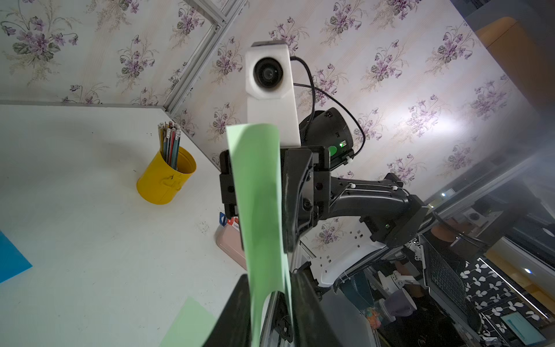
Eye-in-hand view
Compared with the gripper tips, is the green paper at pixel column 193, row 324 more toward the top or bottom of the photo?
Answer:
bottom
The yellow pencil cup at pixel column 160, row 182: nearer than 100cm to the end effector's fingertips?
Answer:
yes
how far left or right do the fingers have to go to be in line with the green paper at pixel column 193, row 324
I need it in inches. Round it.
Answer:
6in left
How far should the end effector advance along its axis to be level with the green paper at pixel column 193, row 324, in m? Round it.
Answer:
0.15m
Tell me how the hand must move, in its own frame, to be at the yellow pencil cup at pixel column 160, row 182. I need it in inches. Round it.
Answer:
10in left, 5in down, 13in forward
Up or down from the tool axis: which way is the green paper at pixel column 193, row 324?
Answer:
down
